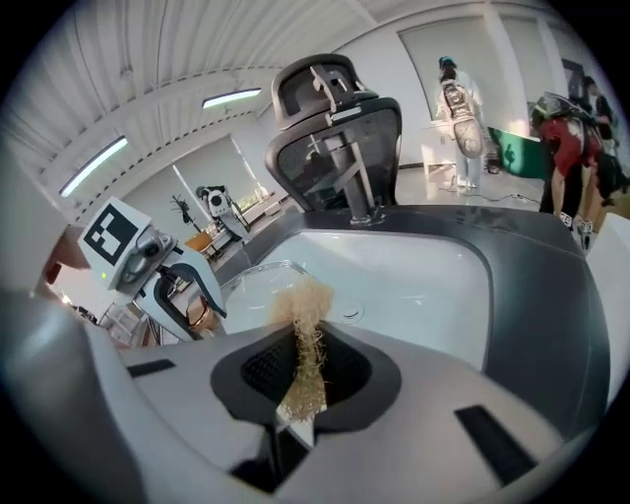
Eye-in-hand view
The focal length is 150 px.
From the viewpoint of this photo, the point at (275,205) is 3892 millimeters away.
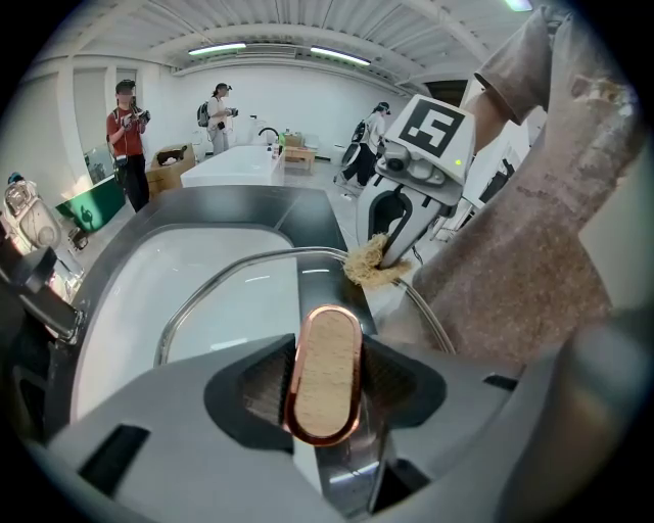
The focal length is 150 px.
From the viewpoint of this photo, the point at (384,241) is 166 millimeters away.
